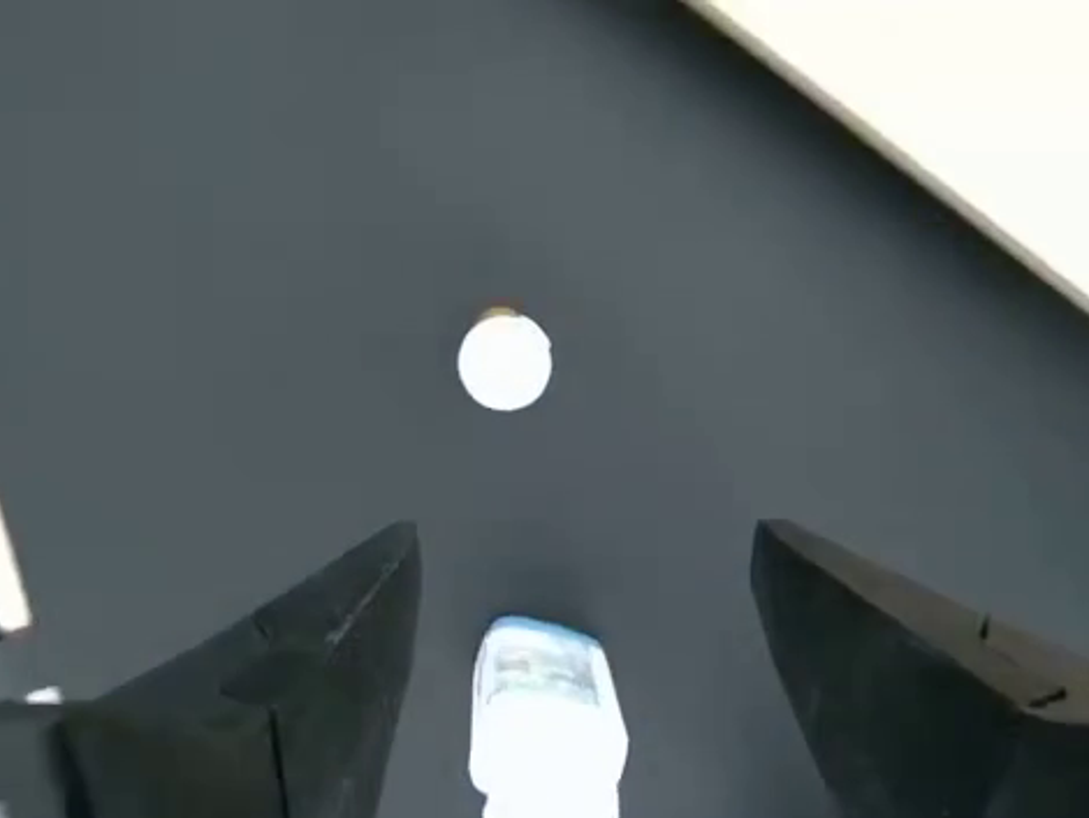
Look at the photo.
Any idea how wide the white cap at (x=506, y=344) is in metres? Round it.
Around 0.03 m, I'd say.
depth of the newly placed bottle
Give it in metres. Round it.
Roughly 0.24 m from the viewpoint.
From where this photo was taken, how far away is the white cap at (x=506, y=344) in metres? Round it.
0.22 m.
